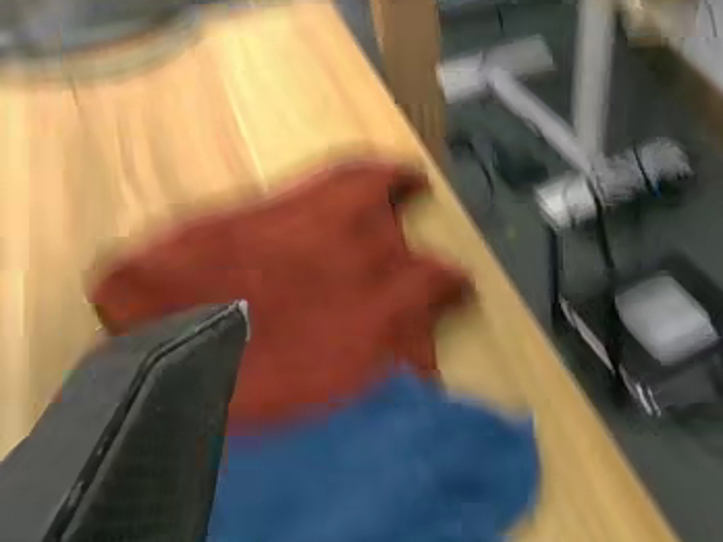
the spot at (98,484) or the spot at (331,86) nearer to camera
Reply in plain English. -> The spot at (98,484) is closer to the camera.
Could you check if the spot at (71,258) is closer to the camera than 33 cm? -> Nope.
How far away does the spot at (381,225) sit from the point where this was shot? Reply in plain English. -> 45.9 cm.
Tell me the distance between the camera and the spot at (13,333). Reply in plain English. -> 46.6 cm, roughly.
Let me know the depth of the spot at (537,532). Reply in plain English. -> 33.3 cm.
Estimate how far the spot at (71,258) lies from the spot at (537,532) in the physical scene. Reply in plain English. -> Roughly 31.9 cm.
